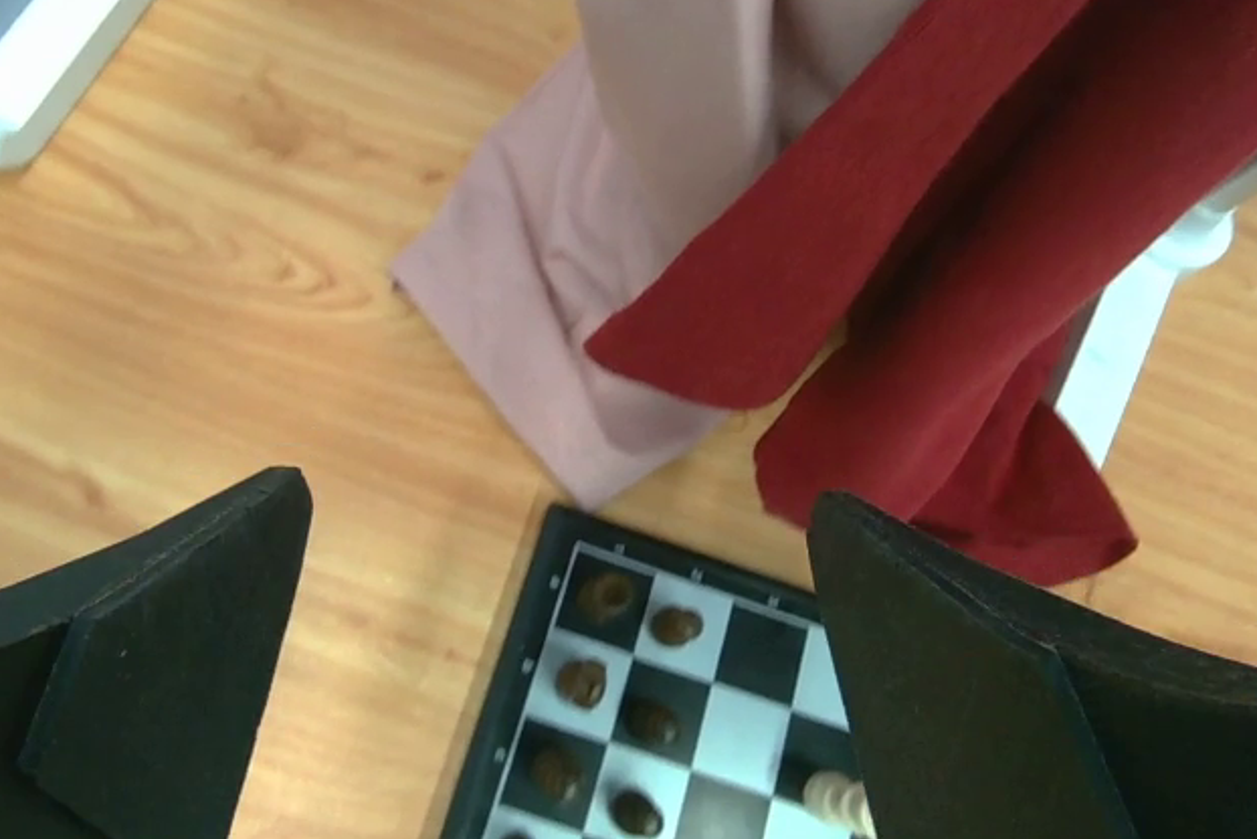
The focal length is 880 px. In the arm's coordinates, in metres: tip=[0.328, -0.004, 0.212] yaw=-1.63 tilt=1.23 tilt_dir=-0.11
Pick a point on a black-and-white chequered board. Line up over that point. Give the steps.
Black-and-white chequered board: at (748, 690)
Going straight down, the gripper lands at: (485, 615)
Gap right in the picture ≈ 0.098 m
Gap up in the picture ≈ -0.025 m
Picture right, in the arm's axes = (cos(yaw), sin(yaw)) = (cos(-1.63), sin(-1.63)) = (-0.059, -0.998)
Picture up, in the arm's axes = (-sin(yaw), cos(yaw)) = (0.998, -0.059)
Move = gap right × picture right + gap up × picture up = 0.098 × (-0.059, -0.998) + (-0.025) × (0.998, -0.059) = (-0.031, -0.096) m
New position = tip + move = (0.328, -0.004) + (-0.031, -0.096) = (0.297, -0.100) m
Distance to move = √((-0.031)² + (-0.096)²) = 0.101 m
Already lined up (within 0.02 m)? 0.101 ≥ 0.02, so no
